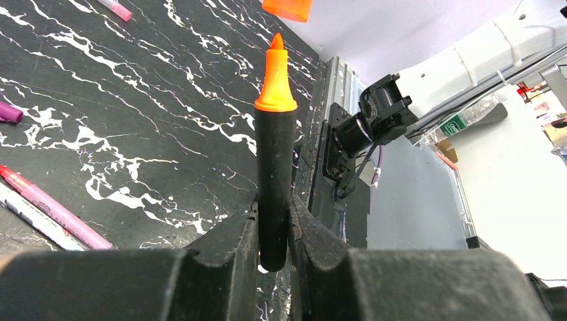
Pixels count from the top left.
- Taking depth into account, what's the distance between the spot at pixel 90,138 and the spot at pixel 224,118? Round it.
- 0.16 m.
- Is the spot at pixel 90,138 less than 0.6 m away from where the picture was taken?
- Yes.
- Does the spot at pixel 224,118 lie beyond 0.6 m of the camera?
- No.
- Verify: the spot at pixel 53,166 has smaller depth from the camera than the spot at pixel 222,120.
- Yes.
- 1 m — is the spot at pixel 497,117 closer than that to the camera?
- No.
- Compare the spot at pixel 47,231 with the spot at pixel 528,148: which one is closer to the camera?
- The spot at pixel 47,231.
